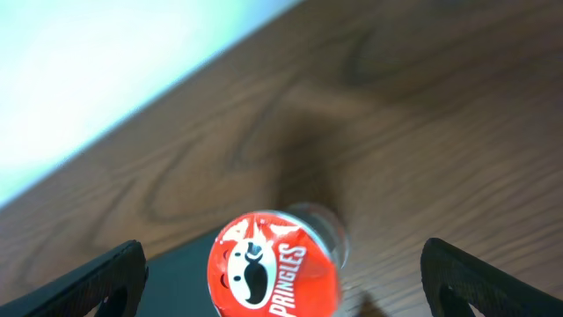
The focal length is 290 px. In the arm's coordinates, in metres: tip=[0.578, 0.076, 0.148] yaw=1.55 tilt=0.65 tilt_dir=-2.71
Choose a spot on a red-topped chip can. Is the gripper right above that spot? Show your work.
Red-topped chip can: pixel (278, 255)
Where the gripper would land: (313, 240)
Offset right in the image ≈ -0.020 m
Offset up in the image ≈ -0.008 m
Image right, in the arm's axes = (cos(yaw), sin(yaw)) = (cos(1.55), sin(1.55)) = (0.021, 1.000)
Image up, in the arm's axes = (-sin(yaw), cos(yaw)) = (-1.000, 0.021)
Move = offset right × image right + offset up × image up = -0.020 × (0.021, 1.000) + (-0.008) × (-1.000, 0.021) = (0.008, -0.020) m
Target = tip + move = (0.578, 0.076) + (0.008, -0.020) = (0.586, 0.056) m
Distance to move = √(0.008² + (-0.020)²) = 0.022 m
Lined up (within 0.02 m)? 0.022 ≥ 0.02, so no
